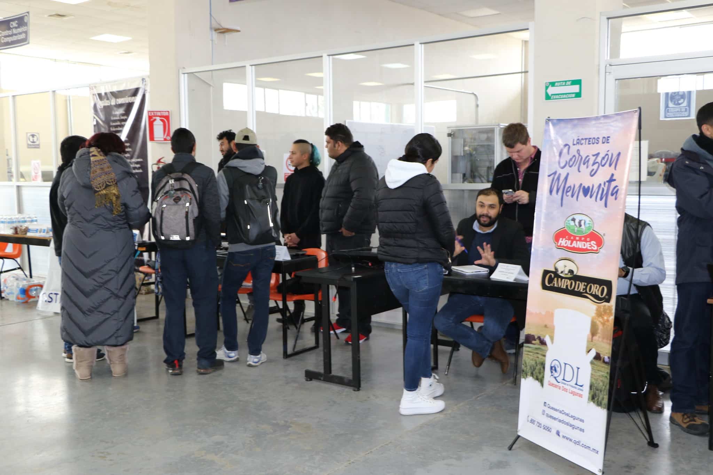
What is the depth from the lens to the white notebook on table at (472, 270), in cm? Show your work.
Edges: (451, 270), (489, 270)
Physical size parallel to the image plane ≈ 20.7 cm
Apparent size = 489 - 451 = 38 px
Focal length ≈ 660 px
Depth = focal length · physical size / apparent size = 660 · 20.7 / 38 = 359.5 cm
